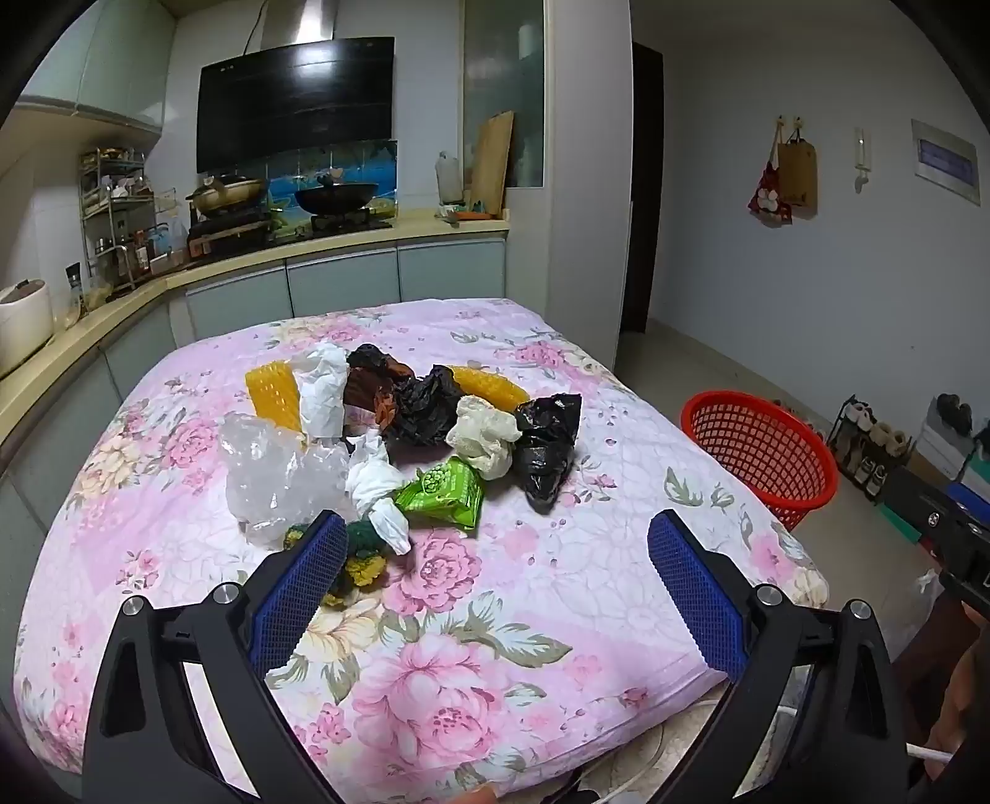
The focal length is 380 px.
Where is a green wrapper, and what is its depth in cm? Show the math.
Pixel: (448, 492)
Endpoints: (414, 480), (481, 497)
Size in pixels = sqrt((481 - 414)^2 + (497 - 480)^2) = 69 px
Real size ≈ 4.5 cm
Depth = focal length * real size / size in pixels = 380 * 4.5 / 69 = 24.8 cm
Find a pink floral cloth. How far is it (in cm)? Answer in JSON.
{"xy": [520, 649], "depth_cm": 16.4}
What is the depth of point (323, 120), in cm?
108.7
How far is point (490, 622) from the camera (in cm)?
17.7
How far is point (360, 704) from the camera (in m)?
0.132
